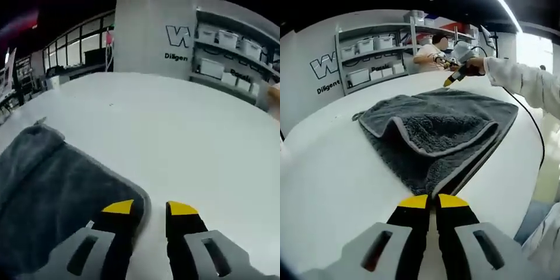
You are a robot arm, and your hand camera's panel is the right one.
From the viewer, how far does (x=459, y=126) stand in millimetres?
195

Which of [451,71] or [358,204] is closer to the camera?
[358,204]

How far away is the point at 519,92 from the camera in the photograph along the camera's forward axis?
0.928 feet

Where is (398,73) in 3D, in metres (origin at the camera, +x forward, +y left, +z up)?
(2.550, 0.537, 1.528)

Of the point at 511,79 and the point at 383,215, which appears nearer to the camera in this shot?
the point at 383,215

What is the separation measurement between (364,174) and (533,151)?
0.29m

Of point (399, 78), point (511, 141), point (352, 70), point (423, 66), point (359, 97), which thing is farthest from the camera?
point (352, 70)

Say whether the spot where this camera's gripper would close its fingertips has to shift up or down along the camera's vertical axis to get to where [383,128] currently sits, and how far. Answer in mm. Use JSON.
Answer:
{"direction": "up", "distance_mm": 74}

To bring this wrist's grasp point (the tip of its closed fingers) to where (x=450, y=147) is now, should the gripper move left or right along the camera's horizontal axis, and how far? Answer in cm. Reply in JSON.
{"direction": "right", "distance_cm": 3.3}

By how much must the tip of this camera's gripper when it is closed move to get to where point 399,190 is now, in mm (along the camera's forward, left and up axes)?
(17, 35, -11)

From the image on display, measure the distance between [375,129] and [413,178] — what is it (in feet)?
0.51

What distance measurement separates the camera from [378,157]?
0.637 ft

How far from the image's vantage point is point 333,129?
1.095 ft

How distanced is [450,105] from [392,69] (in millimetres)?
2945

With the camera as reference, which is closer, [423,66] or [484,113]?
[484,113]

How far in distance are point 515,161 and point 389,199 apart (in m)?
0.19

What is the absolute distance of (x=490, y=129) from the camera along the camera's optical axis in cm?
19.4

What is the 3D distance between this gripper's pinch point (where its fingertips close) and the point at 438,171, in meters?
0.02

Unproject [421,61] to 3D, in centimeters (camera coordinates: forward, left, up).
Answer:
(141.5, -0.4, 103.7)

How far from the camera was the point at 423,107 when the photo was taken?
11.59 inches

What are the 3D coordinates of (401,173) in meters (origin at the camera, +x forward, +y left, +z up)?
(0.156, 0.024, -0.044)

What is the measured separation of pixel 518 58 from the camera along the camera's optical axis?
2.81 metres

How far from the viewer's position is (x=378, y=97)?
0.53 m

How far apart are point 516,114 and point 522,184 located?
0.23 metres

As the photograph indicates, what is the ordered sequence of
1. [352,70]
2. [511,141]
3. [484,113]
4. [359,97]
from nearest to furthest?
1. [511,141]
2. [484,113]
3. [359,97]
4. [352,70]

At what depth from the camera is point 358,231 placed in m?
0.10

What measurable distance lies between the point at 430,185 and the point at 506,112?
28.8cm
